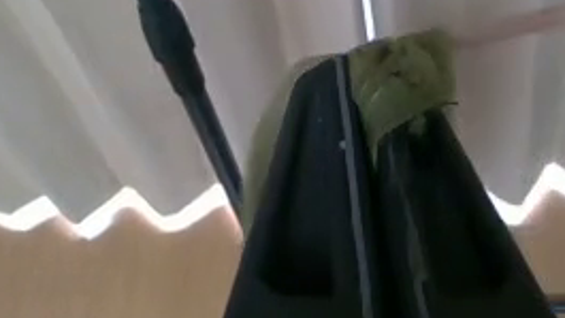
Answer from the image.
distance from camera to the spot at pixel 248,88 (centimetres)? It's about 97.8 centimetres away.
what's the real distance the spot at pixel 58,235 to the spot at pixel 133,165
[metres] Estimated: 0.255 metres.
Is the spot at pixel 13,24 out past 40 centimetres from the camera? Yes
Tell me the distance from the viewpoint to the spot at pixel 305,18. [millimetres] Close to 868 millimetres.
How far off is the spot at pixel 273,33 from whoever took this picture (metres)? Looks like 0.919 metres.
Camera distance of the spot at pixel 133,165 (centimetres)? Close to 118.8 centimetres.
